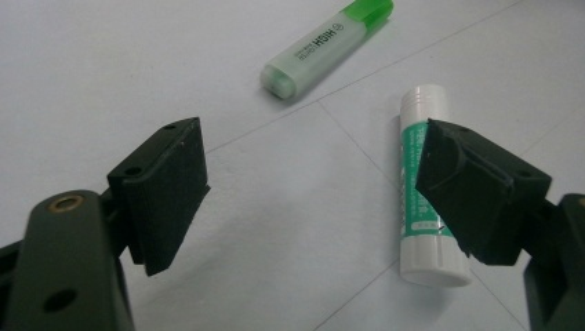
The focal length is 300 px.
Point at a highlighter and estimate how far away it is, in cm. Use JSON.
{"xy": [301, 65], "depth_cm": 16.8}
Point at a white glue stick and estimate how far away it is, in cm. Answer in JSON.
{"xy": [433, 259], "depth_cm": 11.1}
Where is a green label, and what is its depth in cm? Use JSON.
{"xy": [421, 219], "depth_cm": 12.0}
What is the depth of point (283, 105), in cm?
17.0
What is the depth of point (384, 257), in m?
0.133
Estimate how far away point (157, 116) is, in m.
0.158
